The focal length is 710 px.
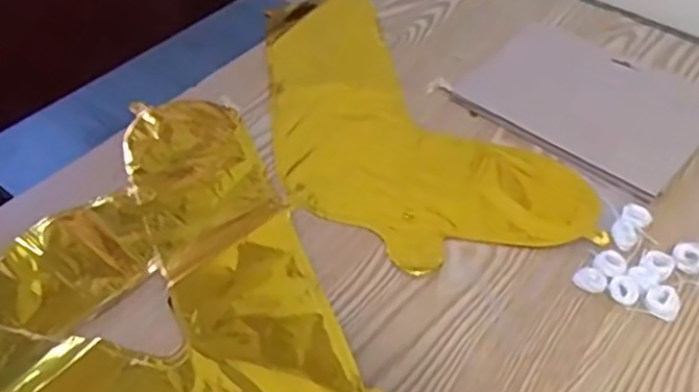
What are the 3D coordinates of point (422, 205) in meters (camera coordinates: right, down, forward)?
(0.057, 0.007, 0.579)

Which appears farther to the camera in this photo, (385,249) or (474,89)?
(474,89)

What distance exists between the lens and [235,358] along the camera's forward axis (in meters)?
0.459

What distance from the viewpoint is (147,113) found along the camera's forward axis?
621 millimetres

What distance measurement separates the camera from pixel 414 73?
0.703 meters

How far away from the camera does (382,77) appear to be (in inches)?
27.31

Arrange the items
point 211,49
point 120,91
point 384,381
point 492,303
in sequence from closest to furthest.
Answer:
point 384,381
point 492,303
point 120,91
point 211,49

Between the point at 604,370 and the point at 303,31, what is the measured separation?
42.9 cm

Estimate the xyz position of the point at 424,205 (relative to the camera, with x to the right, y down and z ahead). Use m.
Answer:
(0.058, 0.007, 0.578)

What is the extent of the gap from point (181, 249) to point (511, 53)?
414mm

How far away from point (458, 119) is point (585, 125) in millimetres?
113

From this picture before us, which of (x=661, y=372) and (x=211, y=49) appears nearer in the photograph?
(x=661, y=372)

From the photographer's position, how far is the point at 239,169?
583 mm

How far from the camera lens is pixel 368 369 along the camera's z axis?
0.466 meters

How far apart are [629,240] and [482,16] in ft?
1.078

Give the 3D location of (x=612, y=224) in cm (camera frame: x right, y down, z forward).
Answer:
(19.8, 2.1, 56.9)

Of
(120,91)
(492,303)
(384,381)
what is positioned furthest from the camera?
(120,91)

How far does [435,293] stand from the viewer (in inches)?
20.27

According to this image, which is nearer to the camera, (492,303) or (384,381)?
(384,381)

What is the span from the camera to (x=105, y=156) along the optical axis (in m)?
0.586

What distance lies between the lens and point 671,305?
516 millimetres

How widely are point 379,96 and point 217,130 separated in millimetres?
159

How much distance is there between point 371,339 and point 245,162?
19.1 cm
